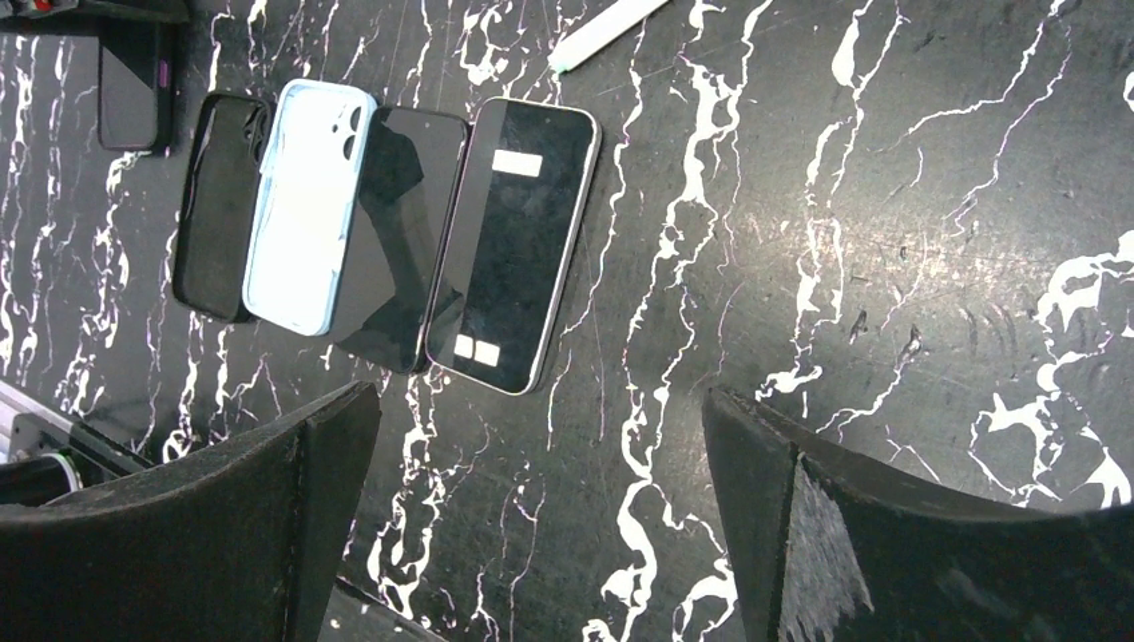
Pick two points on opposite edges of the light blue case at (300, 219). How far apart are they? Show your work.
Actual size: about 15.3 cm
Edge pixels: (278, 323), (330, 83)
Size in the image = sqrt((330 - 278)^2 + (323 - 83)^2) = 246 px
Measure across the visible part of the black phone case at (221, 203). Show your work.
Actual size: about 15.1 cm
Edge pixels: (208, 314), (234, 96)
Size in the image = sqrt((234 - 208)^2 + (314 - 96)^2) = 220 px
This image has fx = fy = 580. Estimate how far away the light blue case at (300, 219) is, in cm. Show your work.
Distance = focal length * actual size / size in the image = 580 * 15.3 / 246 = 36.1 cm
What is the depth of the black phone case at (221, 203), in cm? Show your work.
Distance = focal length * actual size / size in the image = 580 * 15.1 / 220 = 39.8 cm
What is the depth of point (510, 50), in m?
0.31
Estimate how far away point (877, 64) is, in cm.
23.8
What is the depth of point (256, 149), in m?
0.39
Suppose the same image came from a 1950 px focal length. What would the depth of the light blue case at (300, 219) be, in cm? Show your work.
Distance = focal length * actual size / size in the image = 1950 * 15.3 / 246 = 121.3 cm
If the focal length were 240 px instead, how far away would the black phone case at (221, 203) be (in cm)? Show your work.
Distance = focal length * actual size / size in the image = 240 * 15.1 / 220 = 16.5 cm
